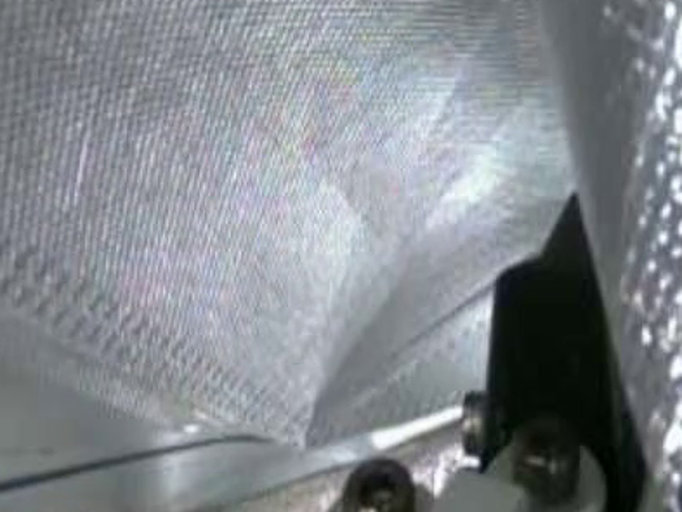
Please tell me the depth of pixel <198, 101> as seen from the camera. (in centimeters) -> 16.5cm from the camera.
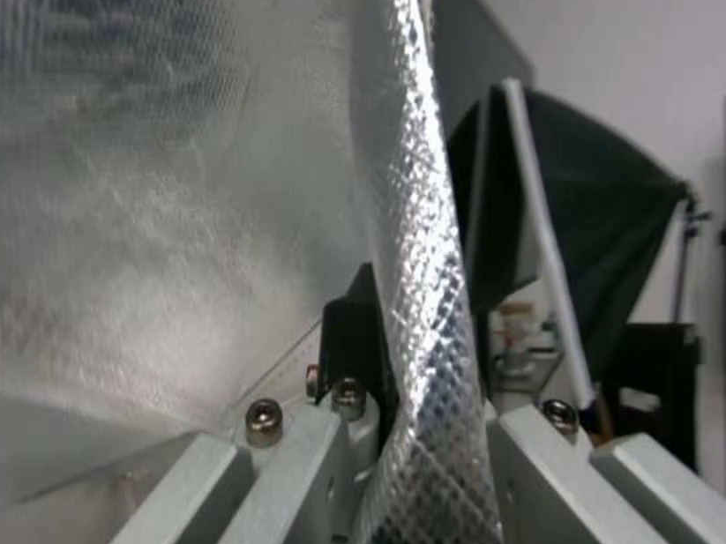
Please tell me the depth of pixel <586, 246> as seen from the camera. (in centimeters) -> 114.3cm from the camera.
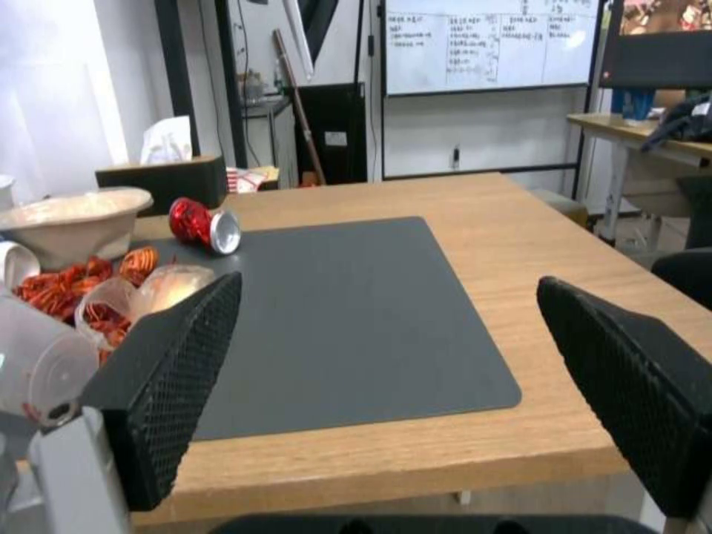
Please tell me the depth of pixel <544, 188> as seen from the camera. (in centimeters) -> 298.8cm from the camera.
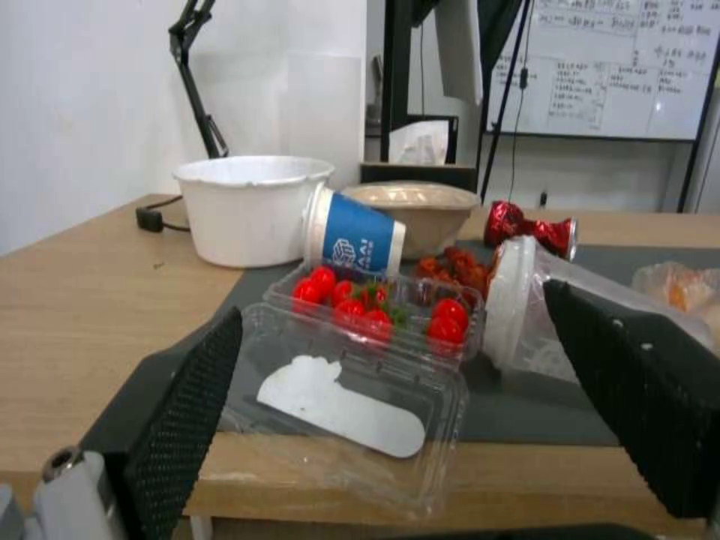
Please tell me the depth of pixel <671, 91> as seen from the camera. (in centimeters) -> 244.9cm from the camera.
